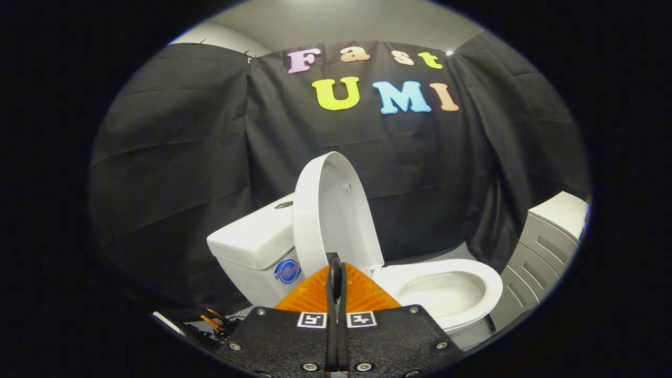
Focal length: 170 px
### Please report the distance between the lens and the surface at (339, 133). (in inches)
36.6 inches or so.

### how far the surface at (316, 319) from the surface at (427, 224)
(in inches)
approx 45.2 inches

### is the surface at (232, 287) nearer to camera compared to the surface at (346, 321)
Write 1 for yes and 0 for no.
0

